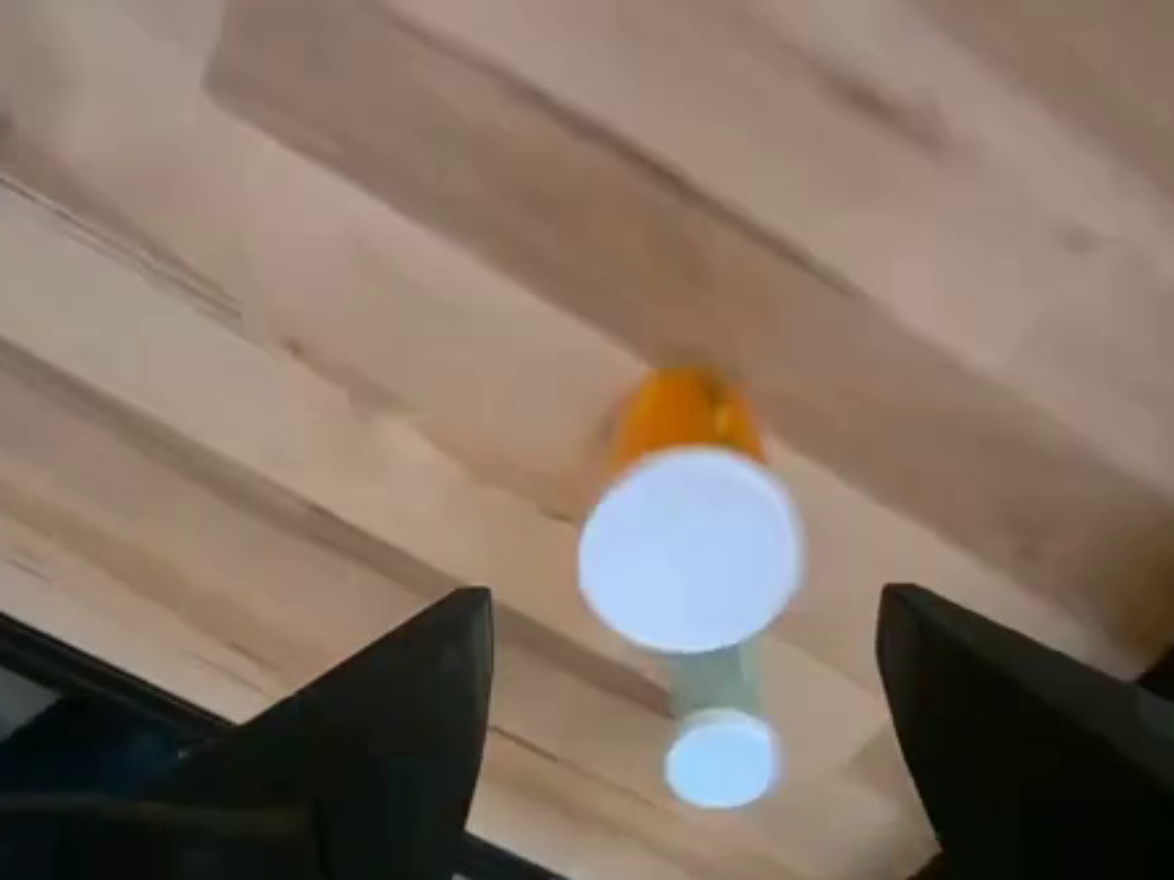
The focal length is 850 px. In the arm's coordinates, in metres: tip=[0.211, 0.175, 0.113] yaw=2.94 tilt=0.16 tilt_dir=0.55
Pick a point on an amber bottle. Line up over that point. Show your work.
Amber bottle: pixel (689, 537)
Going straight down, the gripper lands at: (717, 324)
Gap right in the image ≈ -0.003 m
Gap up in the image ≈ -0.023 m
Image right, in the arm's axes = (cos(yaw), sin(yaw)) = (cos(2.94), sin(2.94)) = (-0.980, 0.200)
Image up, in the arm's axes = (-sin(yaw), cos(yaw)) = (-0.200, -0.980)
Move = gap right × image right + gap up × image up = -0.003 × (-0.980, 0.200) + (-0.023) × (-0.200, -0.980) = (0.008, 0.022) m
New position = tip + move = (0.211, 0.175) + (0.008, 0.022) = (0.219, 0.197) m
Length of the move = √(0.008² + 0.022²) = 0.023 m
Lined up to begin with (within 0.02 m)? 0.023 ≥ 0.02, so no
